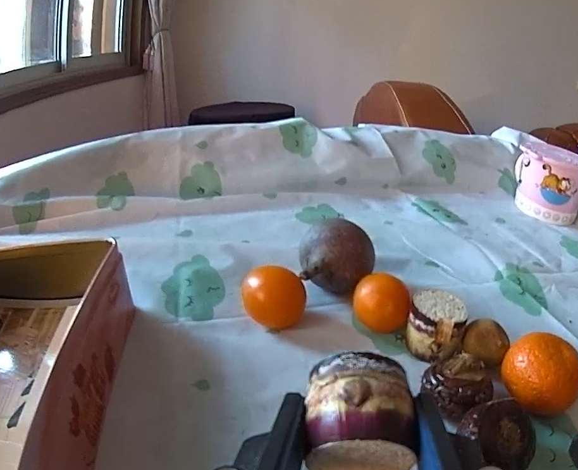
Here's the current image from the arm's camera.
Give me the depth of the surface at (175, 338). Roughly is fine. roughly 0.2 meters
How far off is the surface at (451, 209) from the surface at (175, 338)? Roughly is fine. roughly 0.3 meters
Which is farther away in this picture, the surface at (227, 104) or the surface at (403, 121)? the surface at (227, 104)
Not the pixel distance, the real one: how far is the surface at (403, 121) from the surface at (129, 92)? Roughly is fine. roughly 1.5 meters
